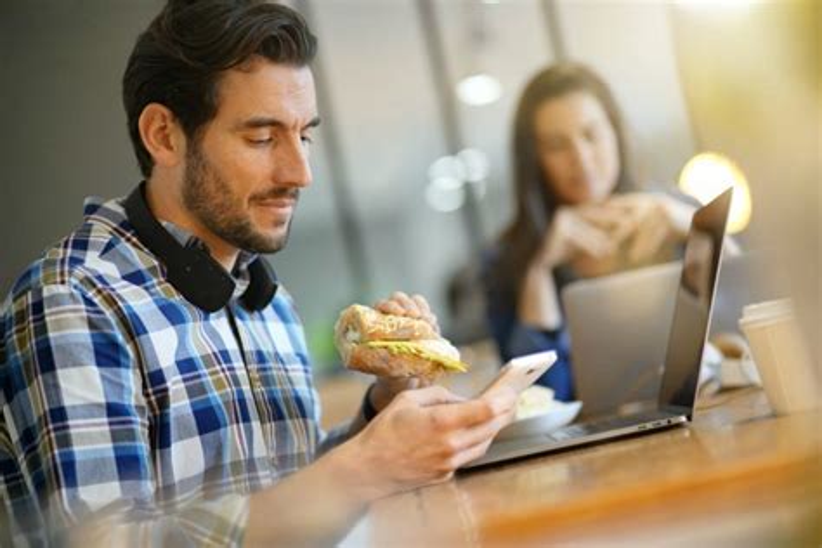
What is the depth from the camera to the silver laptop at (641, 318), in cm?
178.1
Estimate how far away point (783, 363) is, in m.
1.11
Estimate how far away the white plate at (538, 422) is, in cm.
141.4
